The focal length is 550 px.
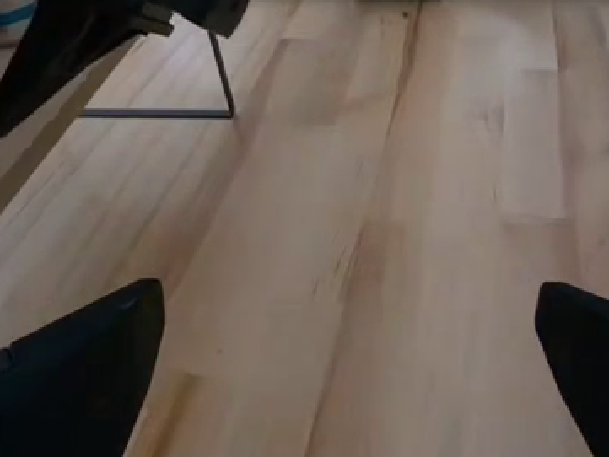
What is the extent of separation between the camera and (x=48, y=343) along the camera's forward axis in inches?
2.97

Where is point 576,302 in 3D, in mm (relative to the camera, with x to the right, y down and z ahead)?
(47, 13, 95)

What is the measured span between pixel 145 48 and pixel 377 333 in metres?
0.457

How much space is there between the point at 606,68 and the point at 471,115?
141mm

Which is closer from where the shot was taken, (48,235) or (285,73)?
(48,235)

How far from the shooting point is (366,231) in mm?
381

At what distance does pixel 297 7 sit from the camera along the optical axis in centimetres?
64.0

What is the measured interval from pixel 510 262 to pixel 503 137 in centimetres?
13.0

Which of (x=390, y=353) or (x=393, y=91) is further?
(x=393, y=91)

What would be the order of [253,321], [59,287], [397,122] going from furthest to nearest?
[397,122], [59,287], [253,321]

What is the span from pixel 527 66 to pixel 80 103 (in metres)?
0.398

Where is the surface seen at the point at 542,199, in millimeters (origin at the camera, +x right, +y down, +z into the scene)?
(168, -20, 383)

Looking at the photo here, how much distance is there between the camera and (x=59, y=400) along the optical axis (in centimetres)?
7.0

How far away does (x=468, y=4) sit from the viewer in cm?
59.4

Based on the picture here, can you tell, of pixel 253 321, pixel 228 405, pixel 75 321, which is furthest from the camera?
pixel 253 321

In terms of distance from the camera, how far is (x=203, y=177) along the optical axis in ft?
1.457

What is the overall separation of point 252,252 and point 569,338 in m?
0.297

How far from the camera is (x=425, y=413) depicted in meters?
0.288

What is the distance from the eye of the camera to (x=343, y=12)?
2.027 feet

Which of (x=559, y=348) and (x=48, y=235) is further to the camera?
(x=48, y=235)

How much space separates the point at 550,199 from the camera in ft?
1.252

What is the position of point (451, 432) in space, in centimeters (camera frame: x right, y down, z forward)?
(7.5, 10.4, 28.1)

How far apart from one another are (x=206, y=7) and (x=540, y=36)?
469 mm
